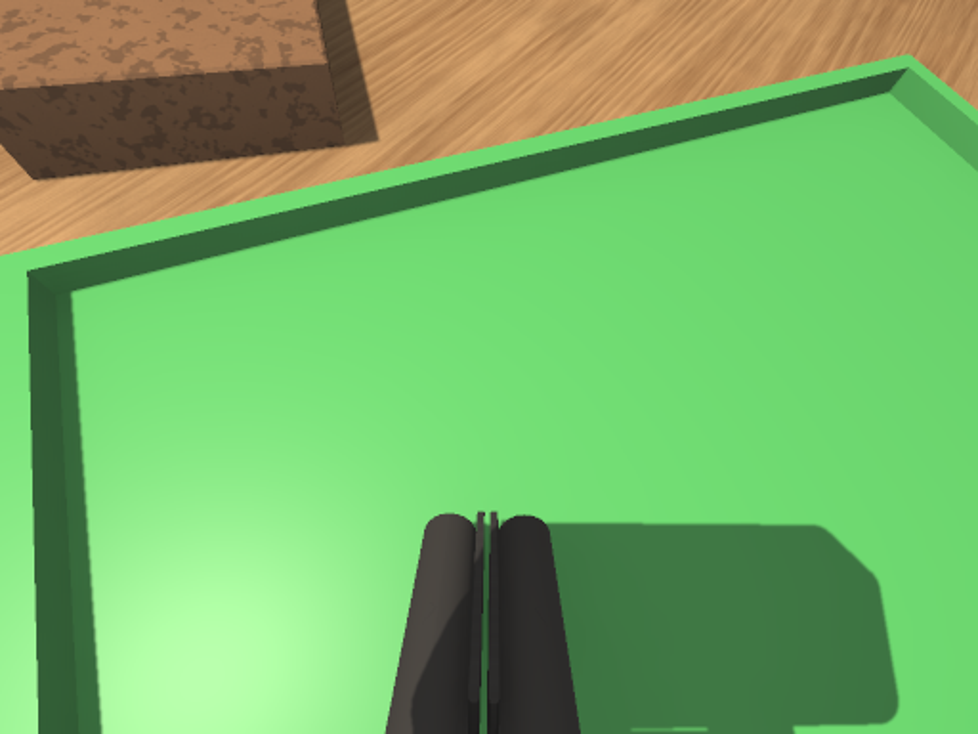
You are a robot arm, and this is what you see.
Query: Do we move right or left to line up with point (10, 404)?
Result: Left.
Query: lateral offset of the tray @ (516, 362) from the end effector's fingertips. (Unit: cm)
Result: 0.7 cm right.
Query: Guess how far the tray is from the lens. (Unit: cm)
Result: 12.4 cm.
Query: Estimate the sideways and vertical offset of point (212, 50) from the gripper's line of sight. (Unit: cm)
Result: 7.2 cm left, 9.6 cm up.
